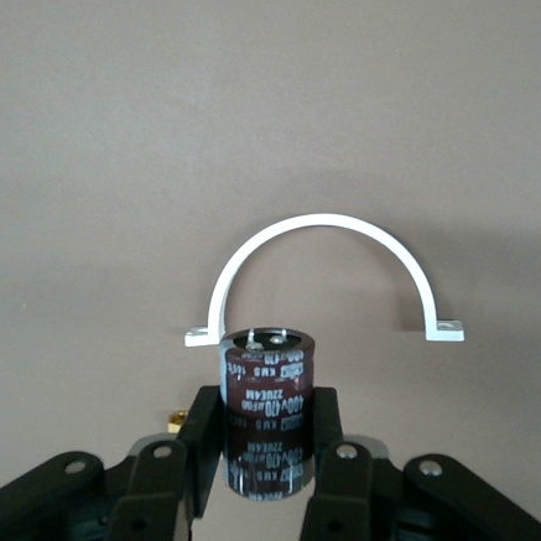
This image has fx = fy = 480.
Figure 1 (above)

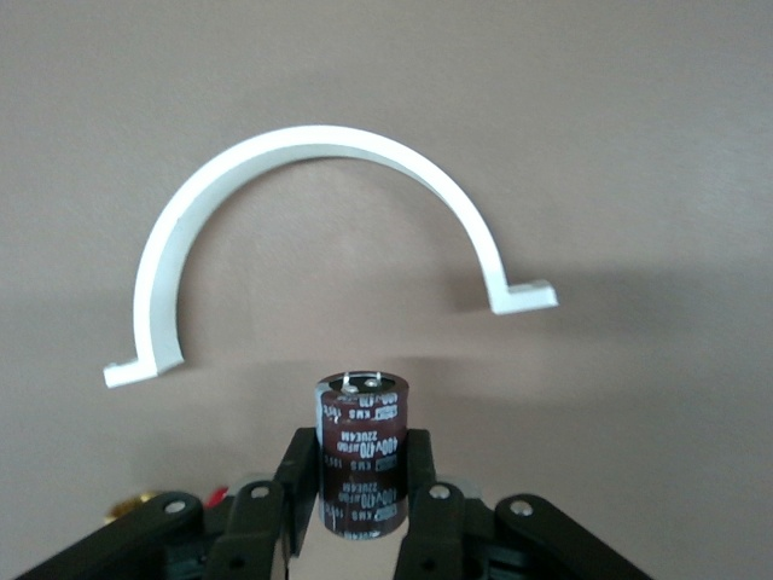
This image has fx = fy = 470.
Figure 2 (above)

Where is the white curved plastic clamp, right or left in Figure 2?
Left.
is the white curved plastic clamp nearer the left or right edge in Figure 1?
Right.
